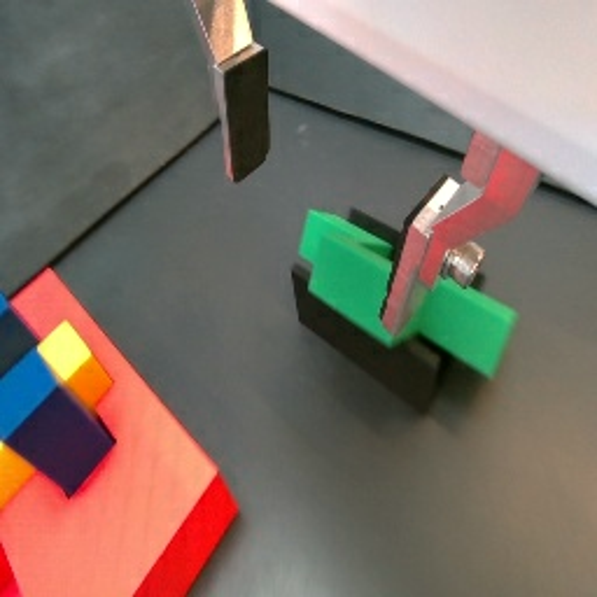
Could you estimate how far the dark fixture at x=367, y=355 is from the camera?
0.273 m.

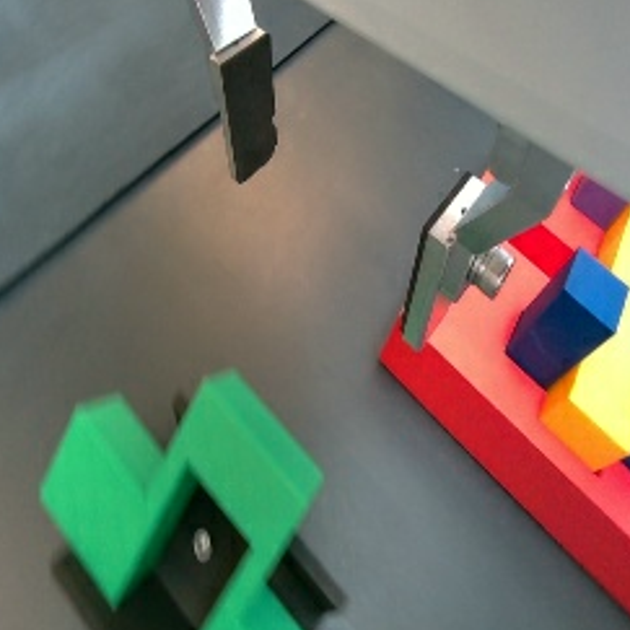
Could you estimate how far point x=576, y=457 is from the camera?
0.241 m.

